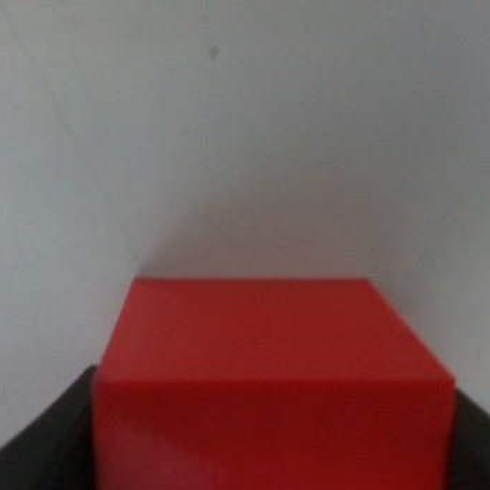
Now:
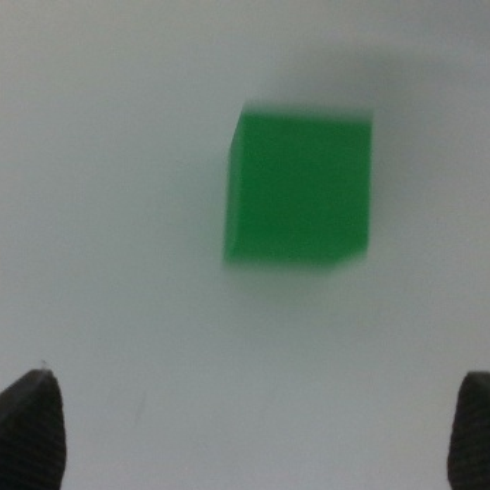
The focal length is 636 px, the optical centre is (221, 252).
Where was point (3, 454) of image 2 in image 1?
on the gripper
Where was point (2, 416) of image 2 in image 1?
on the gripper
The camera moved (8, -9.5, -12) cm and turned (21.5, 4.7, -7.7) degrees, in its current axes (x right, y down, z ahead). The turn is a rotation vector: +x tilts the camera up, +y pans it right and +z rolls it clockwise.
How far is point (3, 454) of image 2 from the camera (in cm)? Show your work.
Match in image 1: it moves with the camera, so can't triangulate
Estimated depth ≈ 9.1 cm
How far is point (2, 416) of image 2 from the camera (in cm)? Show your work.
Match in image 1: it moves with the camera, so can't triangulate
Estimated depth ≈ 9.6 cm
